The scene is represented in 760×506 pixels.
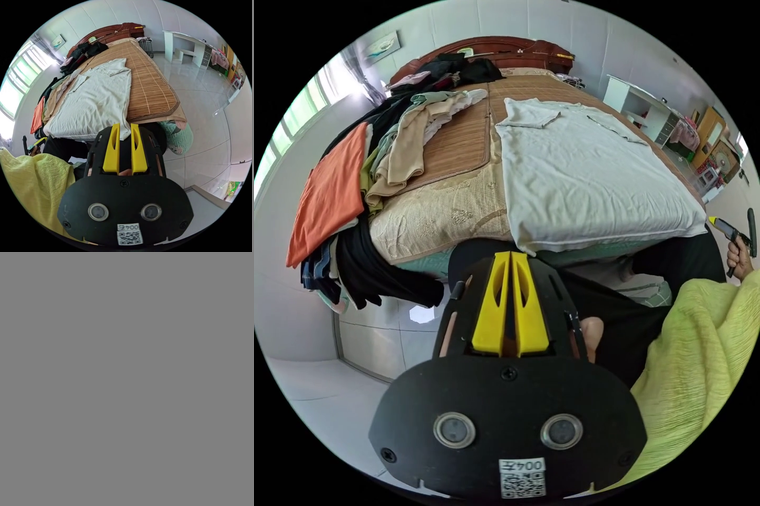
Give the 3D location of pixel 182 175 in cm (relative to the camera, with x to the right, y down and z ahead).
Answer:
(59.6, 49.9, 53.5)

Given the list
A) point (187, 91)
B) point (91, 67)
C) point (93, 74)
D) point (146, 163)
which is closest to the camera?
point (146, 163)

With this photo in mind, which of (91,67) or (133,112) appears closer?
(133,112)

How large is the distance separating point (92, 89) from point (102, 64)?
44.1 cm

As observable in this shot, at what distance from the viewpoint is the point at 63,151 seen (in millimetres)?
383

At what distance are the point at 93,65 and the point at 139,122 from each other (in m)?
0.953

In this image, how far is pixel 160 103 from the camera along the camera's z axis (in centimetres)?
21.7

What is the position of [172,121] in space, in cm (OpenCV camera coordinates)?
(15.4, -2.2, 21.9)

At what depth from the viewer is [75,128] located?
0.941 feet

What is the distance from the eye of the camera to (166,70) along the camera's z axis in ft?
3.471

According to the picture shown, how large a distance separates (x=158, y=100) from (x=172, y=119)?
8.0cm

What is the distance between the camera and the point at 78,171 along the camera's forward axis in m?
0.213

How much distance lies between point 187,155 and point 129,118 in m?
0.804

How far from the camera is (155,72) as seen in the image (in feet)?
1.001

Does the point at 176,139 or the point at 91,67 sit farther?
the point at 91,67

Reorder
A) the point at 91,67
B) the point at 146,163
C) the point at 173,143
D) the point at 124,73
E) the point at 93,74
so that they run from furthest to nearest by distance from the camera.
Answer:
the point at 91,67, the point at 93,74, the point at 124,73, the point at 173,143, the point at 146,163

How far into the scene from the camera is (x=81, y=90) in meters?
0.433

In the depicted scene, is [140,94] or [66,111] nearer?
[140,94]

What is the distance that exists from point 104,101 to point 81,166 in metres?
0.283

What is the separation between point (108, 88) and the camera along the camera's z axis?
1.071ft

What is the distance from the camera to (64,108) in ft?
1.319

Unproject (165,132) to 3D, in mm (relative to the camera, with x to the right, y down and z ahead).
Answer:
(151, 17, 262)

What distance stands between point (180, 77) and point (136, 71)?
1245 millimetres
